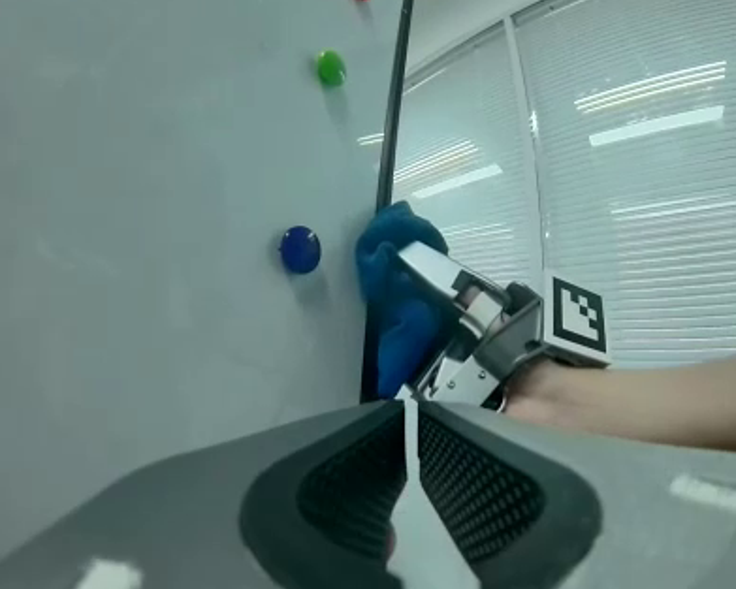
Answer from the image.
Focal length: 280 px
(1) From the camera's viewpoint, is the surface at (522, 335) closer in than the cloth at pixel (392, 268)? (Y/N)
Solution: Y.
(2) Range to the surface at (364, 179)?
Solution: Approximately 23.8 centimeters.
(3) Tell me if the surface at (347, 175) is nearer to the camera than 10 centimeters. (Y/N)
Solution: N.
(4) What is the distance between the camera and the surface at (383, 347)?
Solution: Approximately 22.4 centimeters.
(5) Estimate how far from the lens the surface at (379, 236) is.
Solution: Approximately 22.8 centimeters.
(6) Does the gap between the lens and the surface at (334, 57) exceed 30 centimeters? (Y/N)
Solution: N.
